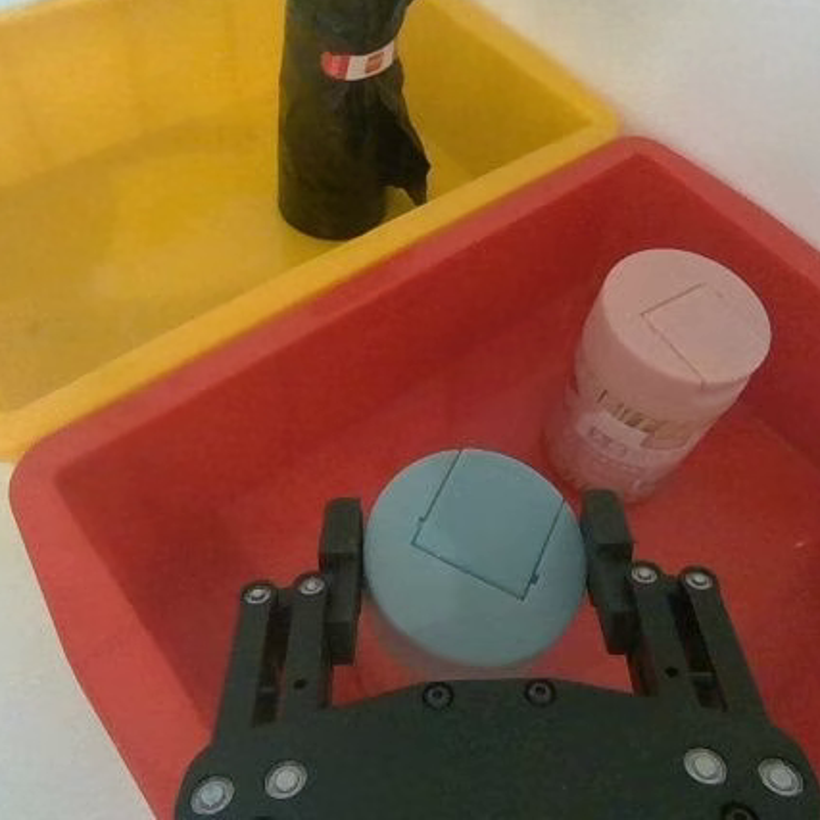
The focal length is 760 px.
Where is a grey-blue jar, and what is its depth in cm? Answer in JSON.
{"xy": [477, 557], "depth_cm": 15.9}
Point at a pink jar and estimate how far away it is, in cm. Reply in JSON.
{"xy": [661, 381], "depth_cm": 19.9}
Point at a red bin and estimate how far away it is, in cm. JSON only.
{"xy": [173, 477], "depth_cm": 20.8}
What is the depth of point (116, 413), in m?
0.184
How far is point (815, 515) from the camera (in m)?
0.262
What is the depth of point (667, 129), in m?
0.280
